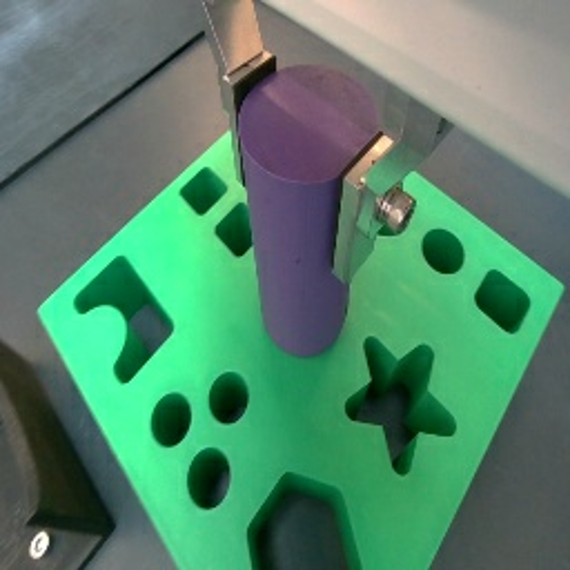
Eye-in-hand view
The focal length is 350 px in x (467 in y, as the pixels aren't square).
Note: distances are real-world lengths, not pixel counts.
Operator: Estimate the distance that separates the spot at pixel (232, 310) and the spot at pixel (61, 372). Roughly is fine. Tell me briefly.
Robot: About 14 centimetres apart.
Operator: Depth of the spot at pixel (366, 524) from the viewer? Roughly is fine. Tell me briefly.
Robot: I'd estimate 16 centimetres.
Operator: What's the length of the vector from the spot at pixel (410, 76) to the spot at pixel (310, 114)? Roughly is fine. Tell me briefly.
Robot: My estimate is 6 centimetres.
